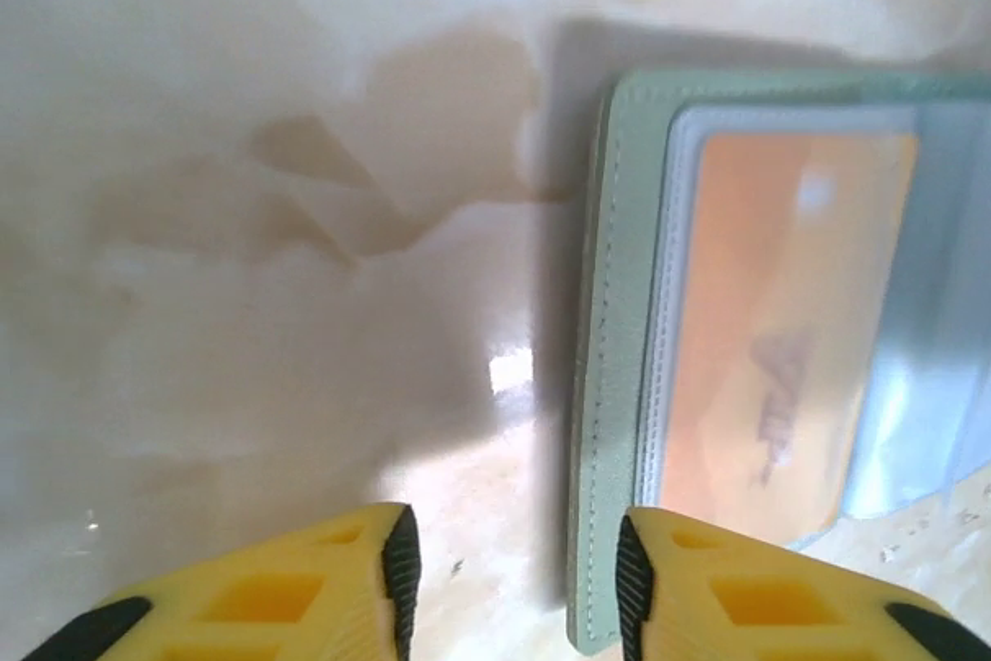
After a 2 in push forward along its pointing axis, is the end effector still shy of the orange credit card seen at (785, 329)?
No
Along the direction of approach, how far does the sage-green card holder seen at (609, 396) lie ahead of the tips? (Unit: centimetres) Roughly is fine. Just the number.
2
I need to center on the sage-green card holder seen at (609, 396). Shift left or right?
right
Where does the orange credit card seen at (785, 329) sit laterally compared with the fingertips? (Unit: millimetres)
right 49
